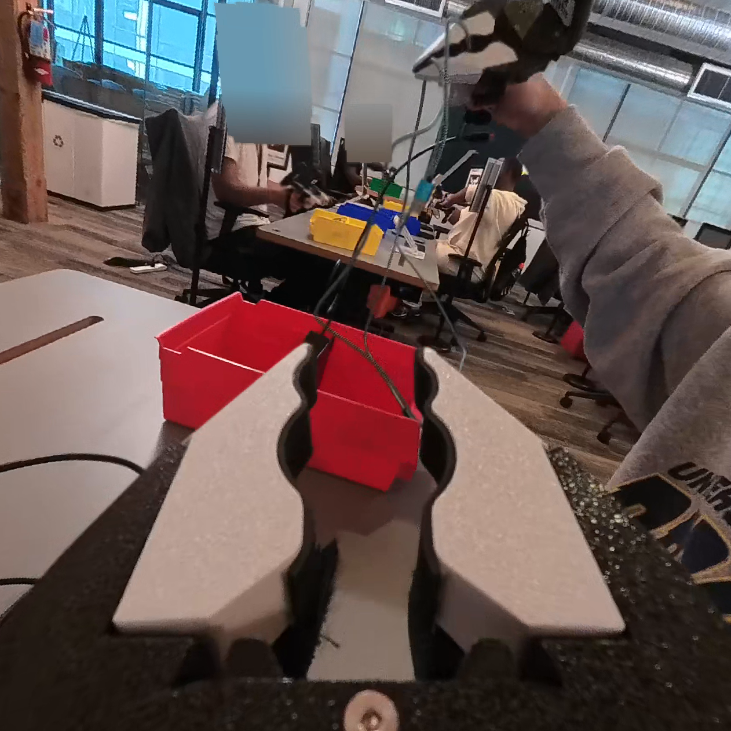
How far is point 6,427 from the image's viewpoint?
44.2 centimetres

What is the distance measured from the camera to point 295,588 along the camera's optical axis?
0.069 metres

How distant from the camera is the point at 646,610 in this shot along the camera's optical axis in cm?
6.2

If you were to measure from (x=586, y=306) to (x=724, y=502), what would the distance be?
1.003ft

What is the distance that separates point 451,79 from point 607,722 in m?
0.540

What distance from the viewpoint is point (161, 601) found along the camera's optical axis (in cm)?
6.3

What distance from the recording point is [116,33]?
491.5 cm

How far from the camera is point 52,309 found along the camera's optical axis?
692mm

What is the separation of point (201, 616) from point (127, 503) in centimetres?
2.8

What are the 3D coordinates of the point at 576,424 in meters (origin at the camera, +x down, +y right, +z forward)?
(0.361, 1.234, 2.711)

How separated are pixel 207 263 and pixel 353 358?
1.871 metres

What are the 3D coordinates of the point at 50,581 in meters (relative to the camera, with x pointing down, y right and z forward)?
(0.032, -0.046, 0.066)

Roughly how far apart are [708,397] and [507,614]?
39.9 cm

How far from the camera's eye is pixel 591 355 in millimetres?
556

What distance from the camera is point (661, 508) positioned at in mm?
346

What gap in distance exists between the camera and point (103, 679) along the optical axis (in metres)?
0.054

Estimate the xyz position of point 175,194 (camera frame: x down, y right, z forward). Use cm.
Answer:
(-73.5, -83.4, 210.9)
